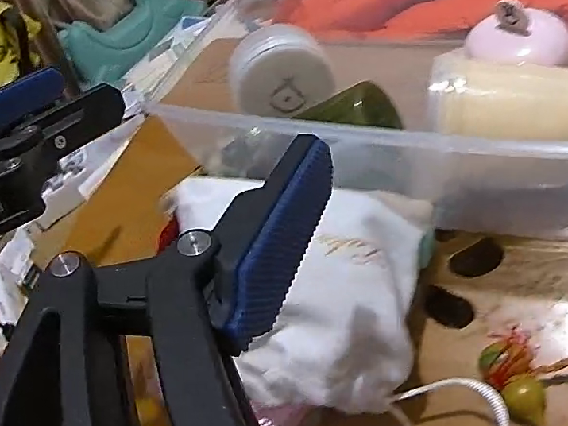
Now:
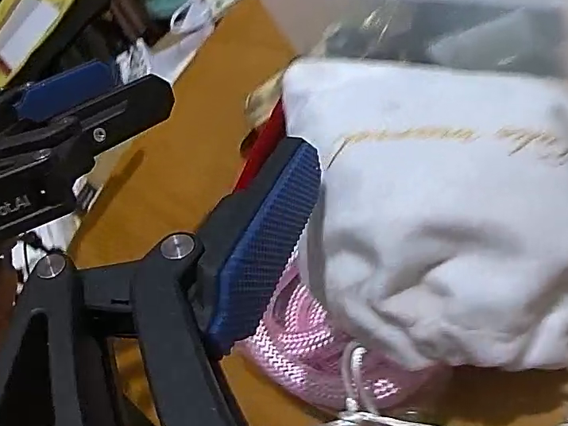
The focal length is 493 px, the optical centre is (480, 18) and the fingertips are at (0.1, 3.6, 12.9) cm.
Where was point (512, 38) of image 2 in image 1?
[344, 160]
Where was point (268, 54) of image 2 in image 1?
[179, 160]
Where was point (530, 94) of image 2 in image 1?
[352, 206]
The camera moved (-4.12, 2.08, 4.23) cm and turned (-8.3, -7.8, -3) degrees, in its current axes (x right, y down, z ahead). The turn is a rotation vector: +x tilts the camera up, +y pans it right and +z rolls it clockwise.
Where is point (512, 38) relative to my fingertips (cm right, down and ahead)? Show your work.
Same point in image 1: (344, 160)
Lens distortion: too large to triangulate
Depth by eye ≈ 16.2 cm
Right of the camera = (x - centre x) · depth / focal length = (512 - 480) · 16.2 / 493 = 1.1 cm
Down from the camera = (y - centre y) · depth / focal length = (38 - 18) · 16.2 / 493 = 0.7 cm
From the fingertips = (right, down, depth) - fingertips = (1.1, 0.7, 16.2) - (0.1, 3.6, 12.9) = (1.0, -2.9, 3.3) cm
Between the fingers? no
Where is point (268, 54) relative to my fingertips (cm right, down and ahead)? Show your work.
Same point in image 1: (179, 160)
Lens distortion: too large to triangulate
Depth by eye ≈ 26.9 cm
Right of the camera ≈ -12.4 cm
Down from the camera ≈ 2.1 cm
From the fingertips = (right, down, depth) - fingertips = (-12.4, 2.1, 26.9) - (0.1, 3.6, 12.9) = (-12.5, -1.5, 14.0) cm
Between the fingers? no
